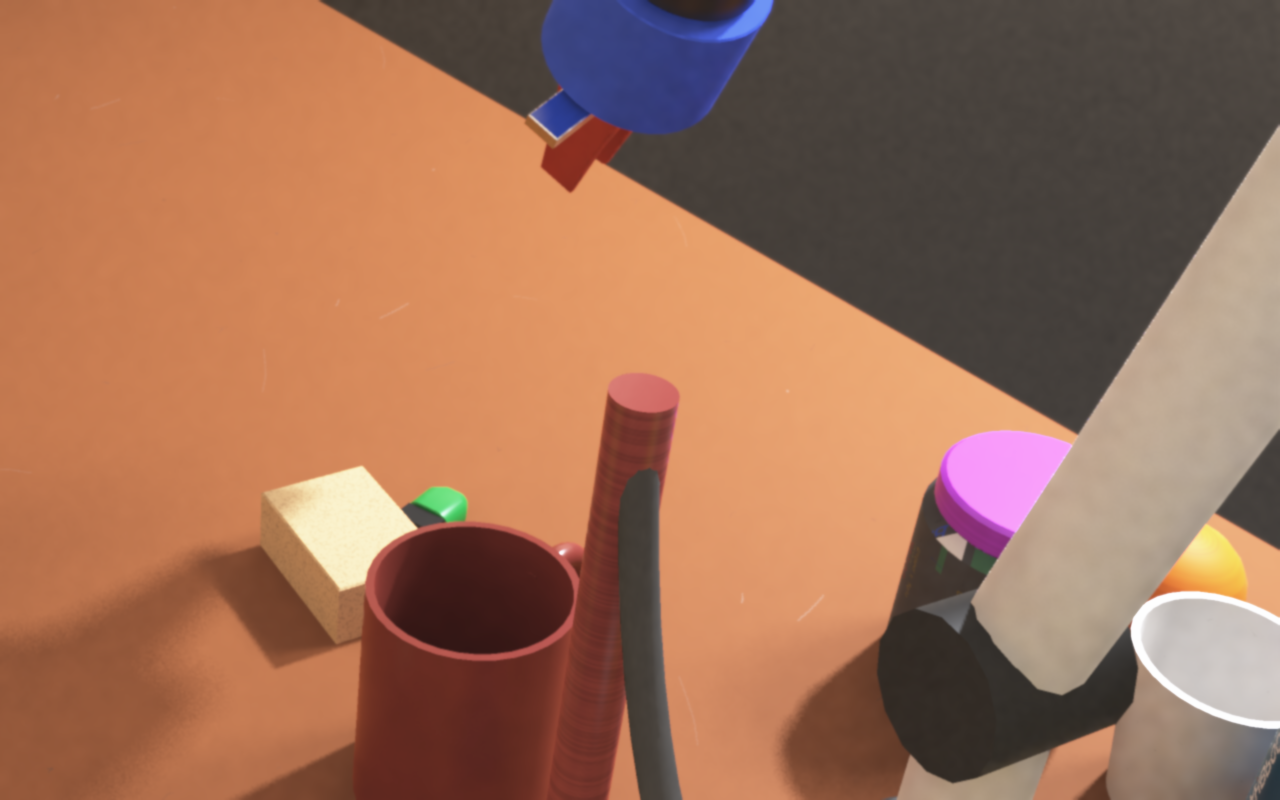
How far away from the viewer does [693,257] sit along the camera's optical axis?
102.2cm

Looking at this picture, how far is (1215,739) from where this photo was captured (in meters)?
0.62

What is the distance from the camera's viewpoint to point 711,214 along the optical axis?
3053 mm

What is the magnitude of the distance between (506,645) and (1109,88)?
138.28 inches

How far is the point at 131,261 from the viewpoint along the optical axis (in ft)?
3.04

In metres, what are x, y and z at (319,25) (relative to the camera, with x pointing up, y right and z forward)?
(0.274, -0.234, 1.250)

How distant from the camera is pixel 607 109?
638 millimetres

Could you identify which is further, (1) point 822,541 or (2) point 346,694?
(1) point 822,541

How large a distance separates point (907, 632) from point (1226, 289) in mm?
166

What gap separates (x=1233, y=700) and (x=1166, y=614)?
49mm

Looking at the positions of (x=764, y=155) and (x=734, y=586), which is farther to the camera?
(x=764, y=155)

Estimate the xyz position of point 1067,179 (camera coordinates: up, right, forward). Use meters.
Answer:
(0.440, 0.852, 3.406)

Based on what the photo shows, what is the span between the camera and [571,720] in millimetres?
472

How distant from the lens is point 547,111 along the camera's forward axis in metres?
0.64

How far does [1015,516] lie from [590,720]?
0.822 ft

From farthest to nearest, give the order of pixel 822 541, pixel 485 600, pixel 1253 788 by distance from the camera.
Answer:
pixel 822 541, pixel 485 600, pixel 1253 788

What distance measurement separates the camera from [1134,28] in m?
4.27
